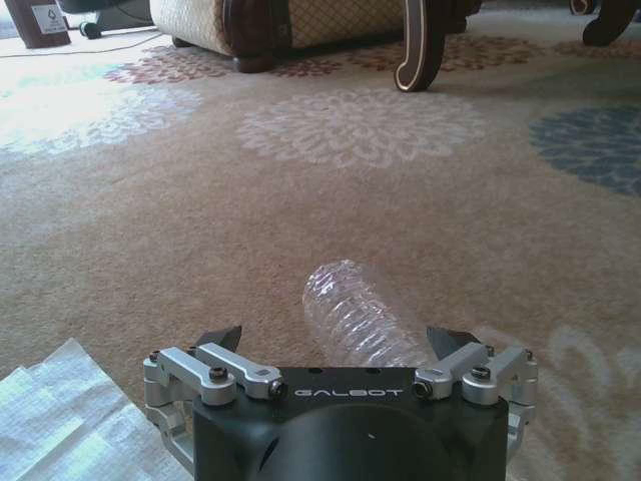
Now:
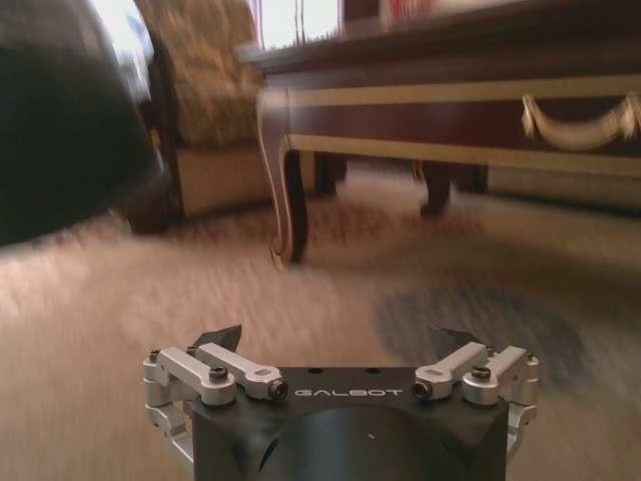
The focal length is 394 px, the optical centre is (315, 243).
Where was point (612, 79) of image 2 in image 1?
out of view
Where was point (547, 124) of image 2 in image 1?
out of view
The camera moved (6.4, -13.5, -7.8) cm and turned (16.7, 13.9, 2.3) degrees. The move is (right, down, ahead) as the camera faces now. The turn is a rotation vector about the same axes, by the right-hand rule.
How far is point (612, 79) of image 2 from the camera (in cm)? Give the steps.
In image 1: out of view, so can't triangulate
Estimated depth ≈ 44.7 cm
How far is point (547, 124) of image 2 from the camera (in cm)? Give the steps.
In image 1: out of view, so can't triangulate
Estimated depth ≈ 50.0 cm
